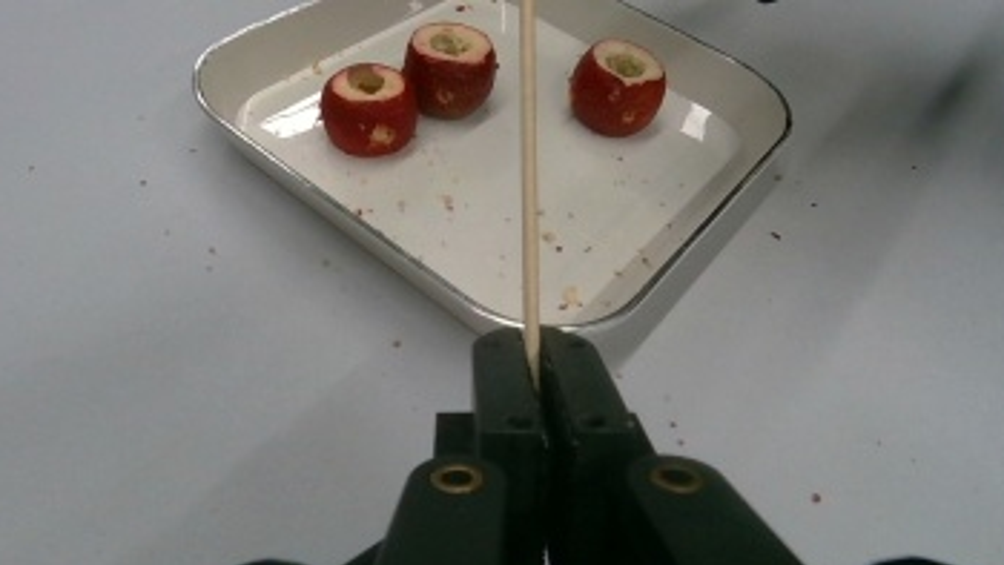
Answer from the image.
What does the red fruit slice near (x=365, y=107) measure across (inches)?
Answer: 1.1 inches
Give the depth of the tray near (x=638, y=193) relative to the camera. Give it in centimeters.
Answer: 19.6 centimeters
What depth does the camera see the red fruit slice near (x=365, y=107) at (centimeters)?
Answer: 17.8 centimeters
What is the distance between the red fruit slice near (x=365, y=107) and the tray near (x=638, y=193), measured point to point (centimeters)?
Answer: 8.8 centimeters
